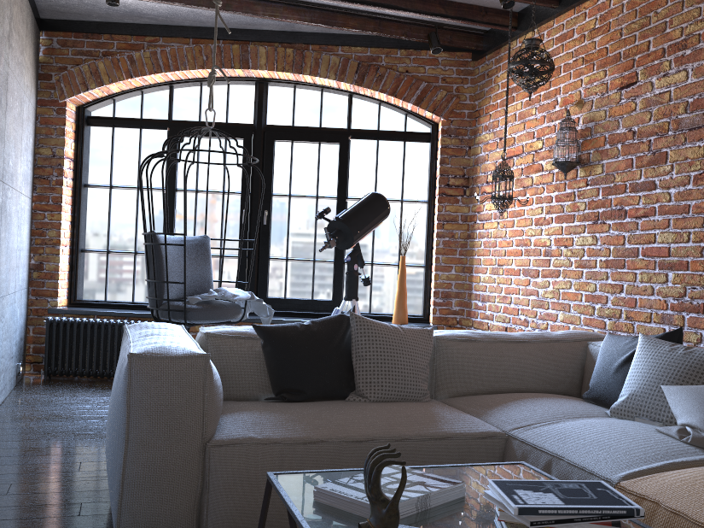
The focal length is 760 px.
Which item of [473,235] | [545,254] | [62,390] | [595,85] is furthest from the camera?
[473,235]

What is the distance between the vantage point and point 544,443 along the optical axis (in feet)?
8.61

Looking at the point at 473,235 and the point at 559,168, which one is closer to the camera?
the point at 559,168

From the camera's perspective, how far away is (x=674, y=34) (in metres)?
3.69

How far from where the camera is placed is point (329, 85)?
6.05m

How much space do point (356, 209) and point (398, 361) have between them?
200cm

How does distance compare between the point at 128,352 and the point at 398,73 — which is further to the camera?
the point at 398,73

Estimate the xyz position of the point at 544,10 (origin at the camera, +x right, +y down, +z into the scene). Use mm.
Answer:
(1227, -1609, 4794)

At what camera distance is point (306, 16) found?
523 centimetres

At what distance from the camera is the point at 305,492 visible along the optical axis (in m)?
1.82

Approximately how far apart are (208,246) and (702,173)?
9.36 ft

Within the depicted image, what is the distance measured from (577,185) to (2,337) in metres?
3.58

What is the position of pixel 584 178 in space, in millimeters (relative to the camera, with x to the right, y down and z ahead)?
(1354, -493, 4366)

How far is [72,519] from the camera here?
2.74 metres

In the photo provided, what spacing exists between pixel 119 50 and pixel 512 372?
13.4ft

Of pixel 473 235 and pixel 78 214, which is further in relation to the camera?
pixel 78 214

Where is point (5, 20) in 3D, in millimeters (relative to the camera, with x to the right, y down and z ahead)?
(-1914, -1342, 4247)

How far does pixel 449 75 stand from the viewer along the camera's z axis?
586cm

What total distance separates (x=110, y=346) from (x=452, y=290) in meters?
2.60

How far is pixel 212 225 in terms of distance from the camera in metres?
43.3

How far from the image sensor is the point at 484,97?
18.6 ft

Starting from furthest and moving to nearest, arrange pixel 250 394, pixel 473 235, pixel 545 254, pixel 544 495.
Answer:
pixel 473 235
pixel 545 254
pixel 250 394
pixel 544 495

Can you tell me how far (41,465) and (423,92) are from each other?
3.80 m
